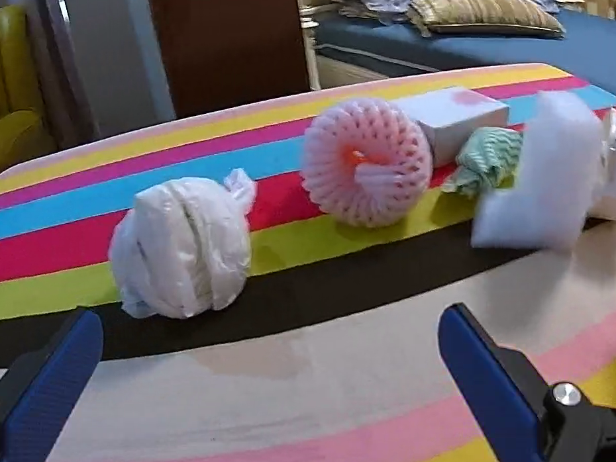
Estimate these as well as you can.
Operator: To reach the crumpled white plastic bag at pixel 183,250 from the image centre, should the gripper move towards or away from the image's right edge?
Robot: away from
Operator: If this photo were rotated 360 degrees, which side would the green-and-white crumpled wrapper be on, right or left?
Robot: right
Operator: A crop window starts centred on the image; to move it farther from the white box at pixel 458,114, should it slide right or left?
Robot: left
